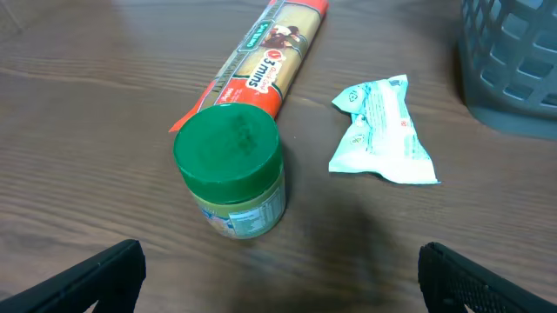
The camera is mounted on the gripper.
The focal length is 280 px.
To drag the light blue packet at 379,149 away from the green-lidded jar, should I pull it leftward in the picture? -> no
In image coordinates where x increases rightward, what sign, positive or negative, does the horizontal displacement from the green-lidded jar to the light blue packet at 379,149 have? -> positive
